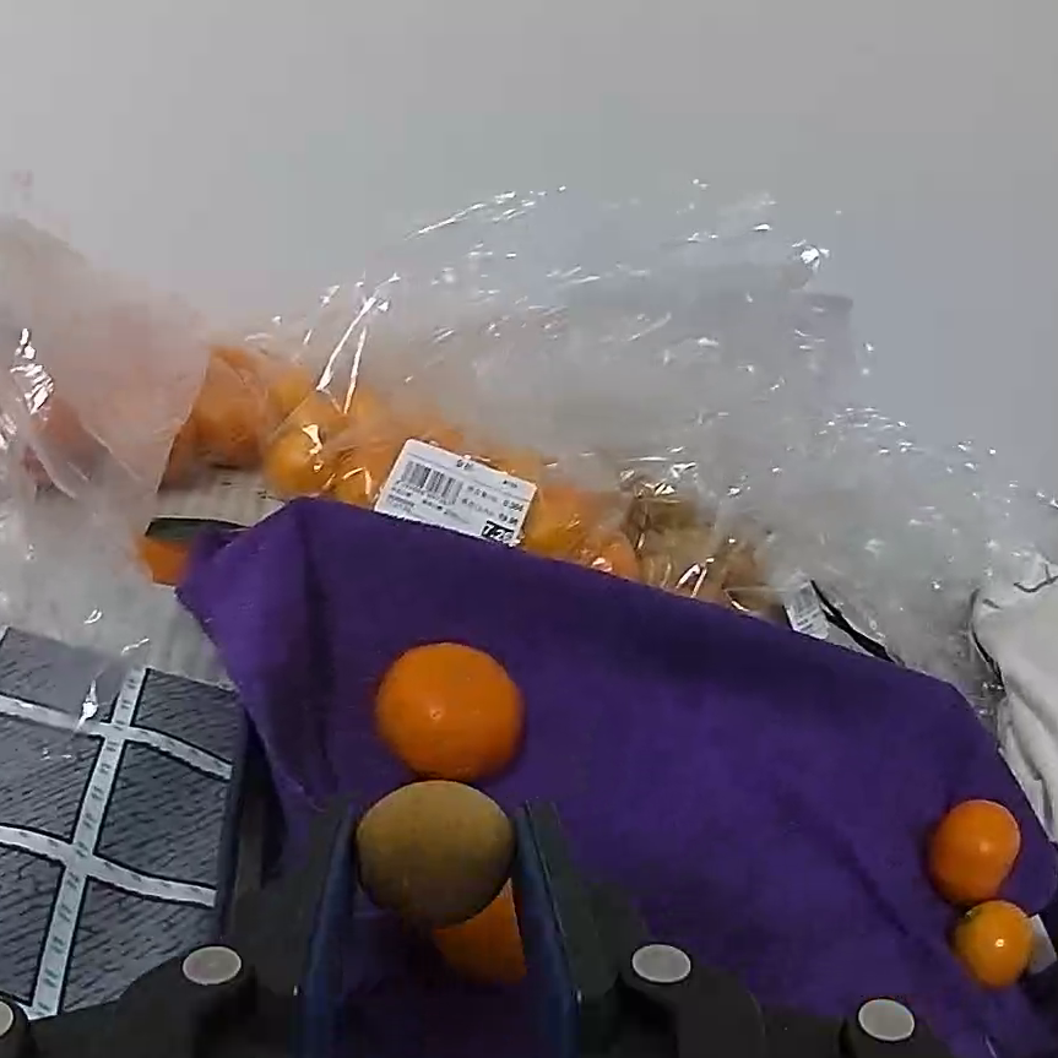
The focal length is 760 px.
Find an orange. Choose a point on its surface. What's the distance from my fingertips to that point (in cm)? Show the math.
Where the fingertips would meet: pixel (429, 825), depth ≈ 13.1 cm
Orange: pixel (448, 709), depth ≈ 19.7 cm
Ahead = object depth − fingertip depth = 19.7 − 13.1 = 6.6 cm
Right of the fingertips ≈ 0.5 cm
Down from the fingertips ≈ -1.4 cm
Distance = √(ahead² + right² + down²) = √(6.6² + 0.5² + (-1.4)²) = 6.8 cm
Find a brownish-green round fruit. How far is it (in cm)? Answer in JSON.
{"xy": [435, 850], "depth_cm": 10.8}
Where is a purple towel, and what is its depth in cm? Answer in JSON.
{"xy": [715, 737], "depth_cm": 27.1}
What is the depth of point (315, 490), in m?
0.301
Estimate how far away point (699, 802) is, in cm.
23.9
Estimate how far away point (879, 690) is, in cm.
29.7
